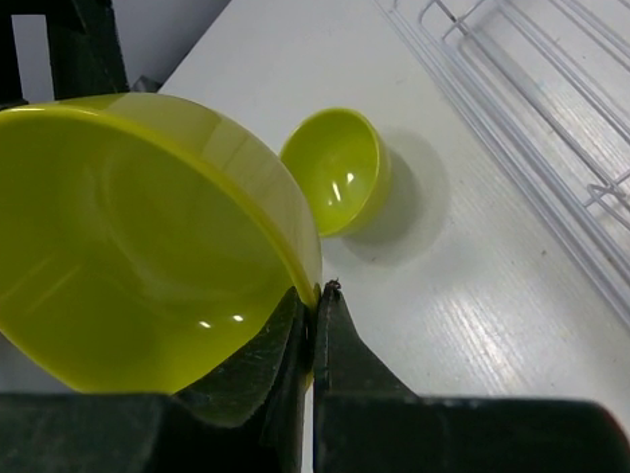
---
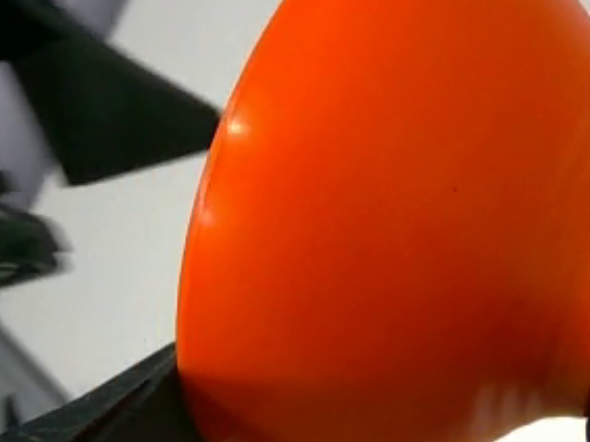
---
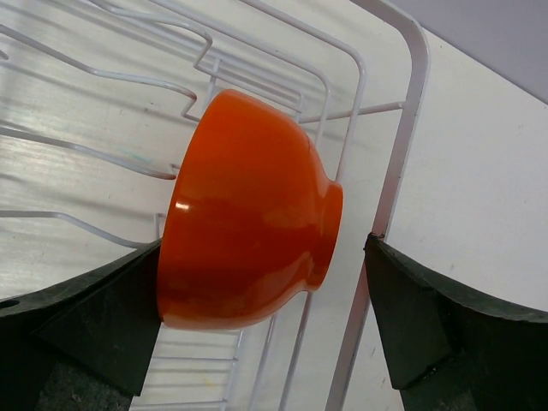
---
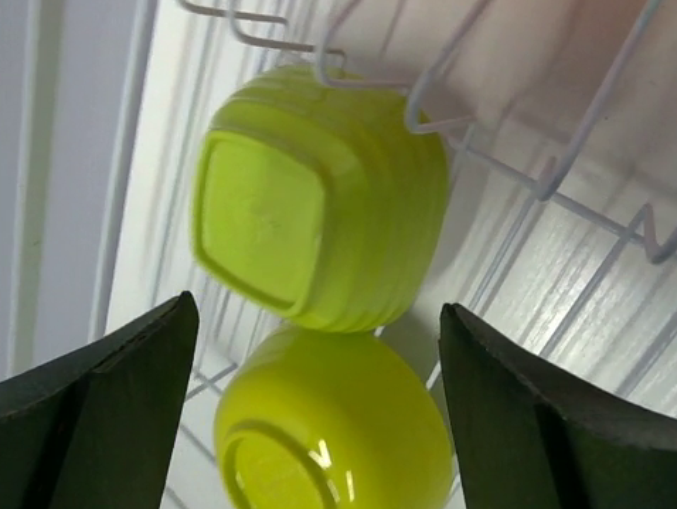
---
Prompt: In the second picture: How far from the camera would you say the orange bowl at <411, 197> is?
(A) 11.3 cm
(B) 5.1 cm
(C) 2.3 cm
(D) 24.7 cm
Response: A

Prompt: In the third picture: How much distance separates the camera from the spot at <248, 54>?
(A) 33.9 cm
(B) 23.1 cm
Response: B

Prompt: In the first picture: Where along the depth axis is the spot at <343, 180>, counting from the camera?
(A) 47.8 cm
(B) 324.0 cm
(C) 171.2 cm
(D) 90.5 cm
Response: A

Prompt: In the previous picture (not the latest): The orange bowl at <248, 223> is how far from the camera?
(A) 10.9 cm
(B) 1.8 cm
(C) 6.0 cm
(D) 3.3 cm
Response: A

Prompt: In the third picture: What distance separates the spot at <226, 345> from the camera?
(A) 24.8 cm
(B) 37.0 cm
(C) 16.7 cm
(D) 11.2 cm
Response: A

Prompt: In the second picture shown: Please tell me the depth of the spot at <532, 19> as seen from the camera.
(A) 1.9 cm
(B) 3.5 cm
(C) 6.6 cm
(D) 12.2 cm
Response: D

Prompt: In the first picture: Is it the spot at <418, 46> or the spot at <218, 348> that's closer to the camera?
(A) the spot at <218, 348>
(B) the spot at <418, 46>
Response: A

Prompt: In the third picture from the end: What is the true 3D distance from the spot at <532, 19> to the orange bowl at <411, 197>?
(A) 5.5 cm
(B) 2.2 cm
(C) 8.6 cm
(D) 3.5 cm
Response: D

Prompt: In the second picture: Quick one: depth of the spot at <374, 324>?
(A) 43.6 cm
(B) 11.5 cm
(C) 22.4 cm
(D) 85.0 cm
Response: B

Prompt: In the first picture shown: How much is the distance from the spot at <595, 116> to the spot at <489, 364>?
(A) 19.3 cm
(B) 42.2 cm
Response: A

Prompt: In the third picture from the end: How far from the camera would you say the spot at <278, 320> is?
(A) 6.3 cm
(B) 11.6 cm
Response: B

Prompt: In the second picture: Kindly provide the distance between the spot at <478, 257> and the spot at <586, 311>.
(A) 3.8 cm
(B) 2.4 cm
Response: B

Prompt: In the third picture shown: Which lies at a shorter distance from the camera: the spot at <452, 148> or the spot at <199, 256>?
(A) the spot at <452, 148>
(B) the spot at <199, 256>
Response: B

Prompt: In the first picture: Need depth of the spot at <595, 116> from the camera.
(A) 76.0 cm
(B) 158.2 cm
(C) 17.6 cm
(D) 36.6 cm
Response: D

